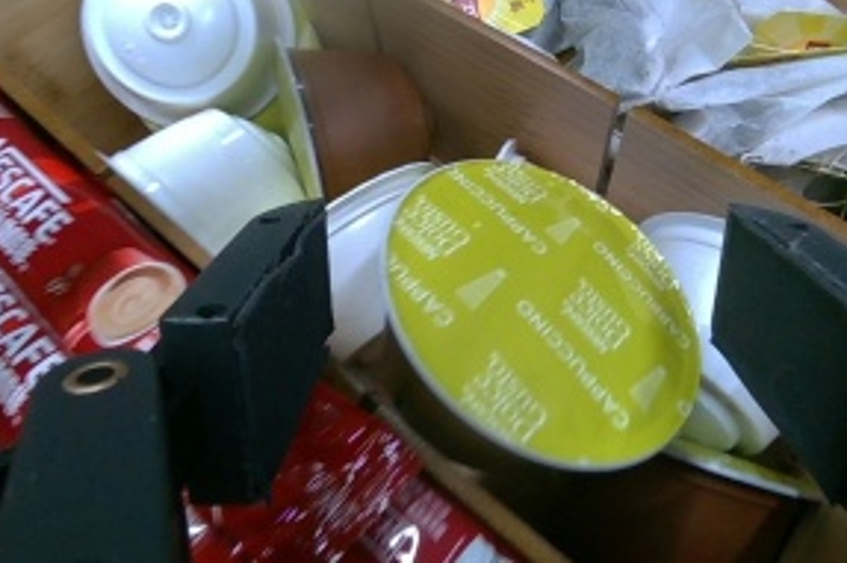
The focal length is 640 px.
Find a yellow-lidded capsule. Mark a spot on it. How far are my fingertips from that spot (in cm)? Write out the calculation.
Where the fingertips would meet: at (515, 252), depth ~ 11.4 cm
Yellow-lidded capsule: at (541, 313), depth ~ 9.0 cm
Forward = object depth - fingertip depth = 9.0 - 11.4 = -2.4 cm
Right of the fingertips ~ 0.2 cm
Down from the fingertips ~ 0.7 cm
Total distance = sqrt(forward**2 + right**2 + down**2) = sqrt((-2.4)**2 + 0.2**2 + 0.7**2) = 2.5 cm
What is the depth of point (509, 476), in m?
0.094
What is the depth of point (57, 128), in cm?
12.9
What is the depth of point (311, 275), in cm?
8.1
